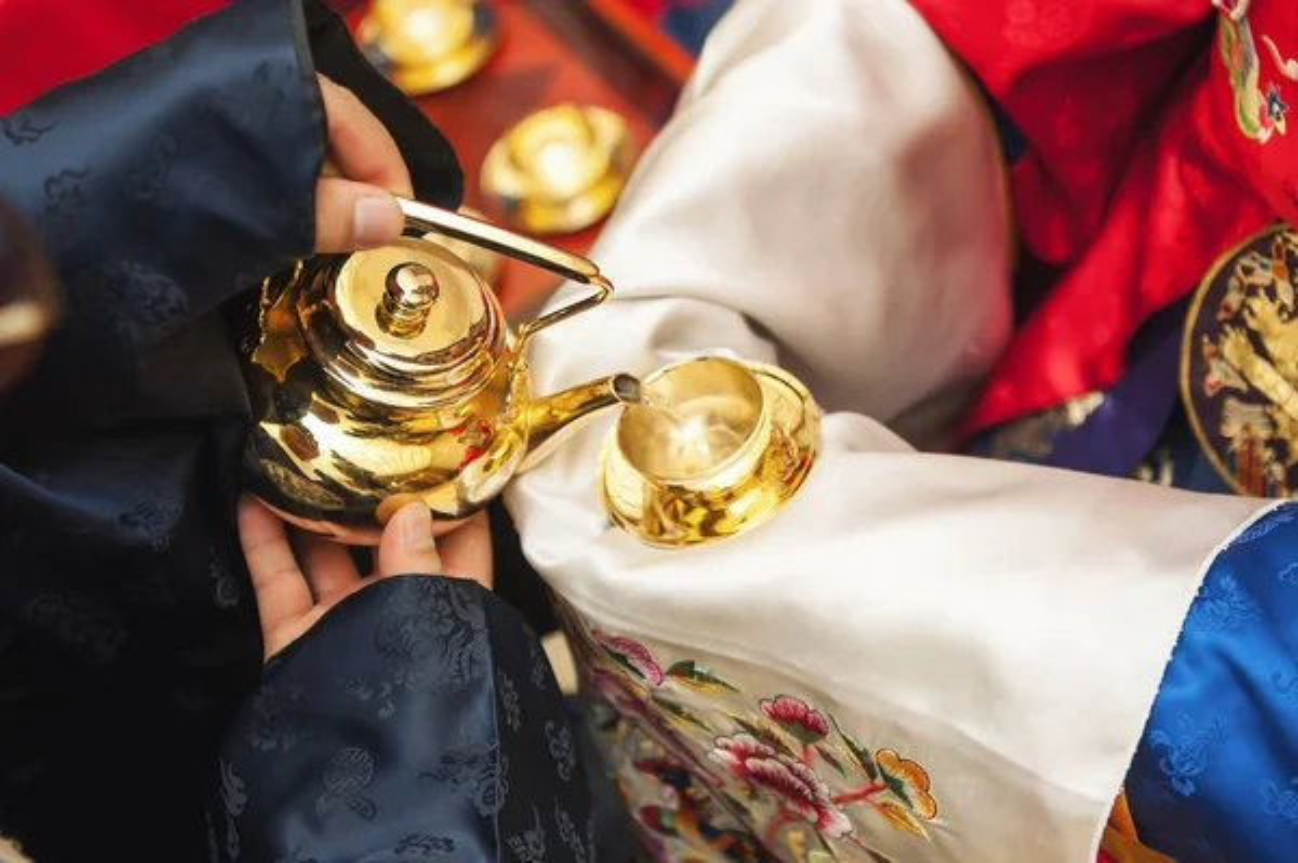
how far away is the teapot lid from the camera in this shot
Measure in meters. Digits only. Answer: 0.842
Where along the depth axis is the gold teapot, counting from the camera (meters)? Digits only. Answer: 0.848
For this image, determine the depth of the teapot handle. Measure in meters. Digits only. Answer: 0.832
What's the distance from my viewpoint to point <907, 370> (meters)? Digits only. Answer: 1.068
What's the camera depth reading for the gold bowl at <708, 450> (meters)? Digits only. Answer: 0.906
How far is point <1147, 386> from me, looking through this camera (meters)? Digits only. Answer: 1.041
